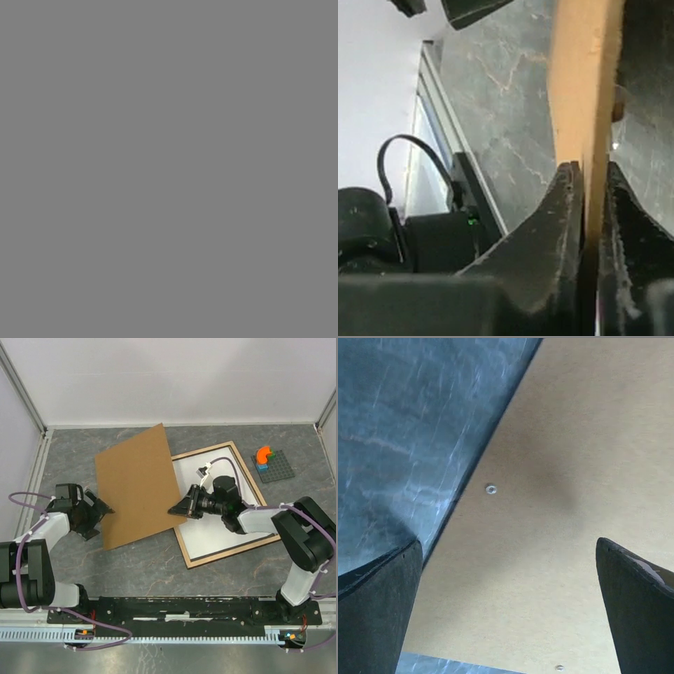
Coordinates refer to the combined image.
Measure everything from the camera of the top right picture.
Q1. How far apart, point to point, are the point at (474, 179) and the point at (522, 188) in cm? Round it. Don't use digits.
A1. Eleven centimetres.

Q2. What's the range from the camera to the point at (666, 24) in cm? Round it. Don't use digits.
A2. Twenty-six centimetres.

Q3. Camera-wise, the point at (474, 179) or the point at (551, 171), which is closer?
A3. The point at (551, 171).

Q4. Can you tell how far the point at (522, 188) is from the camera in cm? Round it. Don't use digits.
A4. Forty-six centimetres.

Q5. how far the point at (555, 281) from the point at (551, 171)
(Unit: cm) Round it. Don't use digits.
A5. Thirty-three centimetres.

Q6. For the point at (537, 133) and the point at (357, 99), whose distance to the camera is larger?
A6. The point at (357, 99).

